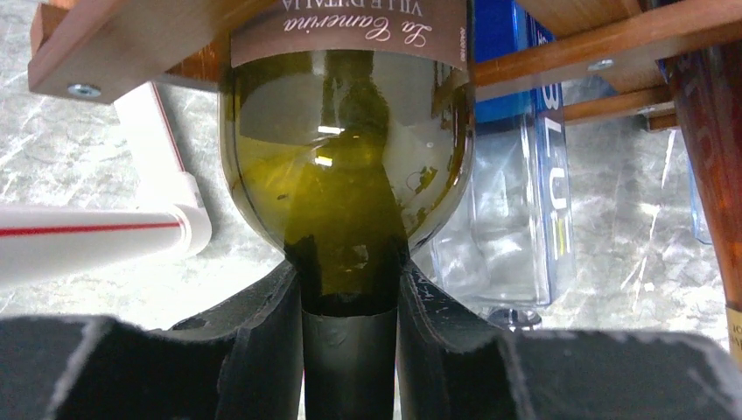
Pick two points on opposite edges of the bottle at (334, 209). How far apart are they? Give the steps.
True size: about 6.6 cm
Edges: (239, 209), (453, 209)
Size in the image = 453 - 239 = 214 px
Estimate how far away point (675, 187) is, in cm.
28.7
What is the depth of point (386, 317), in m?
0.117
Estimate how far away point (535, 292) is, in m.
0.169
